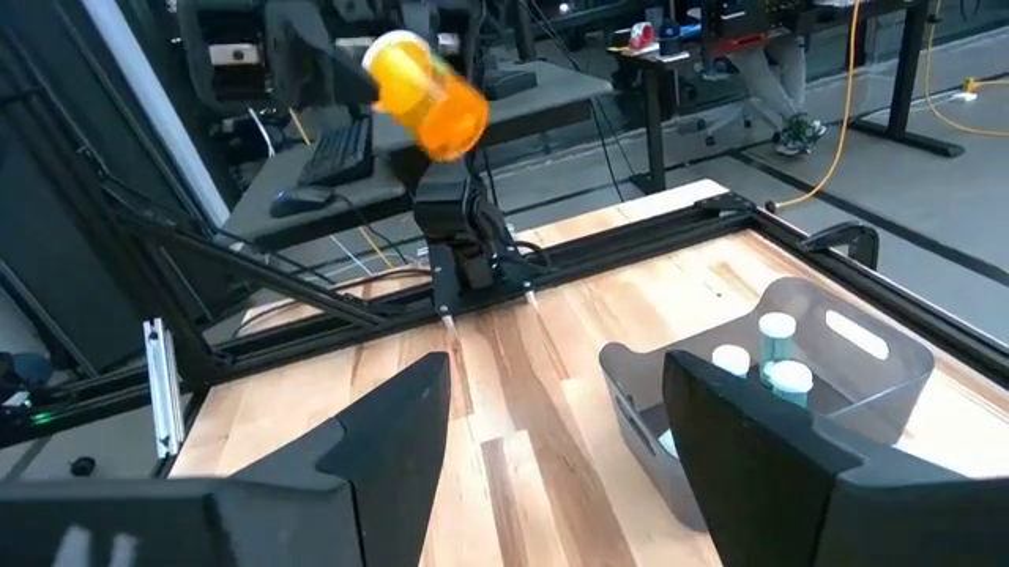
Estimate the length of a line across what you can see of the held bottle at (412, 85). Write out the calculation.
Real span ≈ 7.2 cm
Opposite edges: (370, 46), (475, 144)
Span in pixels = √((475 - 370)² + (144 - 46)²) = 144 px
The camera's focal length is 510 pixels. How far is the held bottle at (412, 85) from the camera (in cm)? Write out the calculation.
Depth = focal length × real span / span in pixels = 510 × 7.2 / 144 = 25.5 cm
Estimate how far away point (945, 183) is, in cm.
218.9
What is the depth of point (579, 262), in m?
0.664
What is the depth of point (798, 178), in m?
2.512
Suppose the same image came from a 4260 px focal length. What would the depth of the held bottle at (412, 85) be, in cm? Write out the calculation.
Depth = focal length × real span / span in pixels = 4260 × 7.2 / 144 = 213.0 cm
